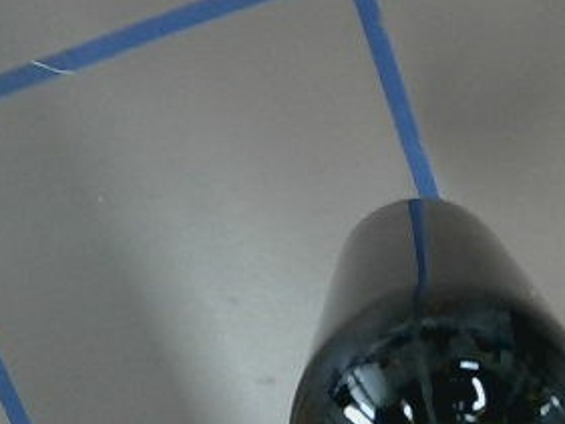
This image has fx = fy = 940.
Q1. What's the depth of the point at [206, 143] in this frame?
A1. Depth: 18.3 inches.

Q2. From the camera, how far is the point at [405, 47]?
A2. The depth is 17.5 inches.

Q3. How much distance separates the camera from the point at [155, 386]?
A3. Close to 19.4 inches.

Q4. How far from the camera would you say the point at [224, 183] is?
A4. It's 18.4 inches away.

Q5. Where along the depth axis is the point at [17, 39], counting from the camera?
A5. That's 18.4 inches.

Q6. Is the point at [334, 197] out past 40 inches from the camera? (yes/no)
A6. no

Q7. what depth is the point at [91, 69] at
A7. Approximately 18.3 inches.

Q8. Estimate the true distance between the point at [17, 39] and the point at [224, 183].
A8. Approximately 4.6 inches.

